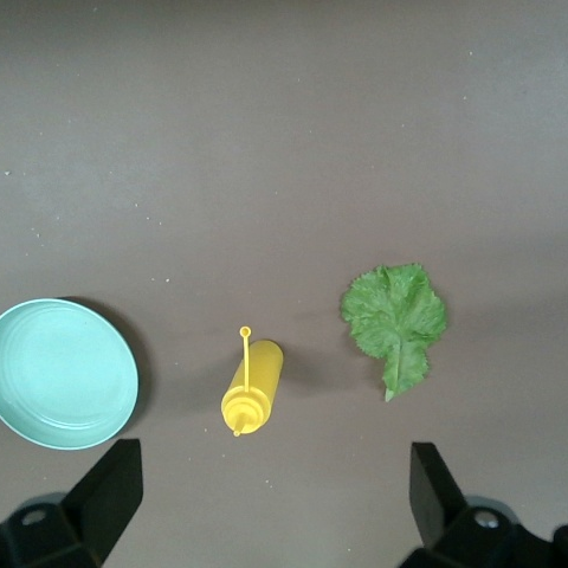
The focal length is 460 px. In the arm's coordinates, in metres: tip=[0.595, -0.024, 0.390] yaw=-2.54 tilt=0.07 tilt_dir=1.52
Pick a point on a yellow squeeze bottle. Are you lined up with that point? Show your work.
Yellow squeeze bottle: at (249, 399)
Where the gripper would land: (312, 278)
Gap right in the picture ~ -0.033 m
Gap up in the picture ~ -0.032 m
Picture right, in the arm's axes = (cos(yaw), sin(yaw)) = (cos(-2.54), sin(-2.54)) = (-0.824, -0.566)
Picture up, in the arm's axes = (-sin(yaw), cos(yaw)) = (0.566, -0.824)
Move = gap right * picture right + gap up * picture up = -0.033 * (-0.824, -0.566) + (-0.032) * (0.566, -0.824) = (0.009, 0.045) m
New position = tip + move = (0.595, -0.024) + (0.009, 0.045) = (0.604, 0.021) m
Distance to move = sqrt(0.009**2 + 0.045**2) = 0.046 m
Lined up (within 0.02 m)? 0.046 >= 0.02, so no
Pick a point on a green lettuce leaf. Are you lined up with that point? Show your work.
Green lettuce leaf: at (393, 310)
Where the gripper would land: (312, 278)
Gap right in the picture ~ 0.095 m
Gap up in the picture ~ -0.037 m
Picture right, in the arm's axes = (cos(yaw), sin(yaw)) = (cos(-2.54), sin(-2.54)) = (-0.824, -0.566)
Picture up, in the arm's axes = (-sin(yaw), cos(yaw)) = (0.566, -0.824)
Move = gap right * picture right + gap up * picture up = 0.095 * (-0.824, -0.566) + (-0.037) * (0.566, -0.824) = (-0.099, -0.023) m
New position = tip + move = (0.595, -0.024) + (-0.099, -0.023) = (0.496, -0.047) m
Distance to move = sqrt((-0.099)**2 + (-0.023)**2) = 0.102 m
Lined up (within 0.02 m)? 0.102 >= 0.02, so no
